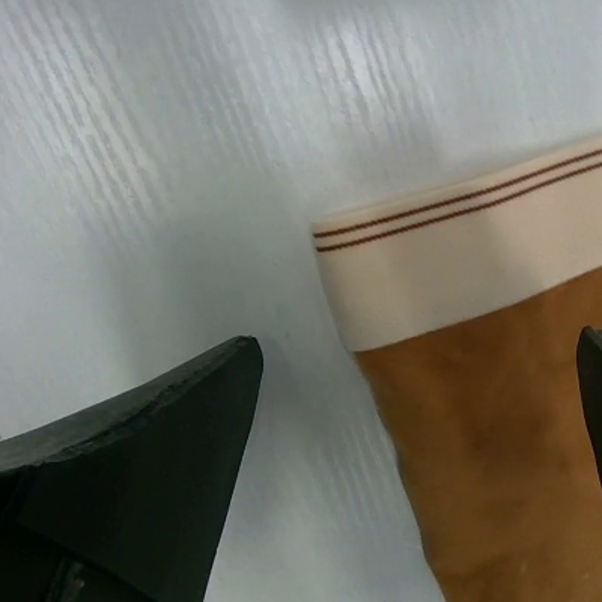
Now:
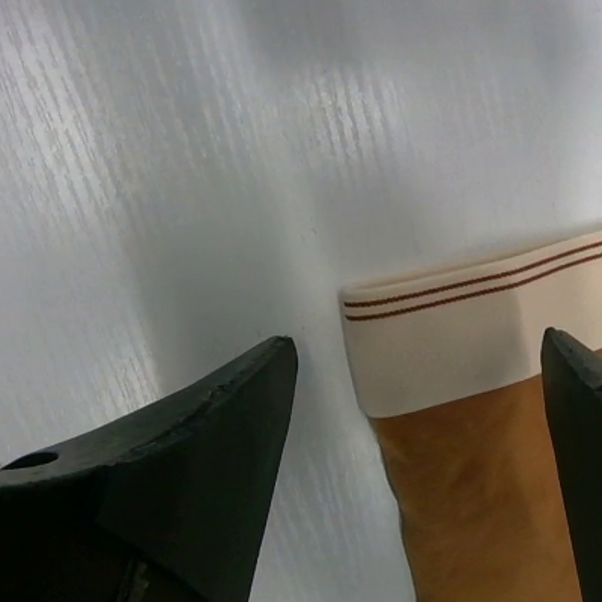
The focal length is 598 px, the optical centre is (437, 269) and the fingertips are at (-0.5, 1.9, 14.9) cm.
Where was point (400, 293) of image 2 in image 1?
[373, 219]
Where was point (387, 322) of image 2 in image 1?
[362, 249]
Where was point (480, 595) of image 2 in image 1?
[490, 530]
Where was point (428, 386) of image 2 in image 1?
[411, 314]
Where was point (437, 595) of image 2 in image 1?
[442, 532]
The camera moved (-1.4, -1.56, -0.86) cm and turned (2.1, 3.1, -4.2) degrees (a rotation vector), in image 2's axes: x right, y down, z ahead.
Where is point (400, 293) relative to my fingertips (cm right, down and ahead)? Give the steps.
Same point in image 1: (373, 219)
Lens distortion: small
Corrected for the turn = (373, 219) rotated by (-2.1, -3.1, 4.2) degrees = (343, 235)
Parallax in y = 235 − 293 = -58 px
Pixels from centre = 235 − 269 = -34 px
Depth = (focal length × move down − pixels from centre × move ahead) ÷ parallax = (598 × (-1.56) − (-34) × (-0.86)) ÷ (-58) = (-932.88 − 29.24) ÷ (-58) = -962.12 ÷ (-58) = 16.6 cm
Right of the camera = (x − centre x) × depth ÷ focal length = (400 − 437) × 16.6 ÷ 598 = -1.0 cm
Down from the camera = (y − centre y) × depth ÷ focal length = (293 − 269) × 16.6 ÷ 598 = 0.7 cm
Offset = (right, down, depth) − fingertips = (-1.0, 0.7, 16.6) − (-0.5, 1.9, 14.9) = (-0.5, -1.2, 1.7) cm
Would closing now pinch that exact spot? no
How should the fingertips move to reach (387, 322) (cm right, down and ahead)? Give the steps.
Same point in image 1: (362, 249)
Lens distortion: small
Corrected for the turn = (362, 249) rotated by (-2.1, -3.1, 4.2) degrees = (330, 264)
Parallax in y = 264 − 322 = -58 px
Pixels from centre = 264 − 269 = -5 px
Depth = (focal length × move down − pixels from centre × move ahead) ÷ parallax = (598 × (-1.56) − (-5) × (-0.86)) ÷ (-58) = (-932.88 − 4.3) ÷ (-58) = -937.18 ÷ (-58) = 16.2 cm
Right of the camera = (x − centre x) × depth ÷ focal length = (387 − 437) × 16.2 ÷ 598 = -1.4 cm
Down from the camera = (y − centre y) × depth ÷ focal length = (322 − 269) × 16.2 ÷ 598 = 1.4 cm
Offset = (right, down, depth) − fingertips = (-1.4, 1.4, 16.2) − (-0.5, 1.9, 14.9) = (-0.9, -0.5, 1.3) cm
Would closing now pinch that exact spot? maybe
